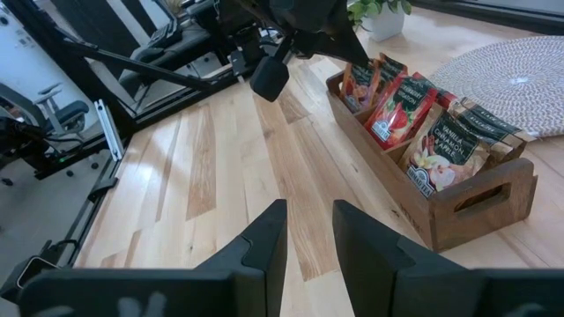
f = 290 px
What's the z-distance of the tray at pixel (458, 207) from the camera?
206mm
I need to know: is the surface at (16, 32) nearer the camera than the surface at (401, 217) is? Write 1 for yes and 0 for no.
0
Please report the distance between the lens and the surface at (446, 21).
509mm
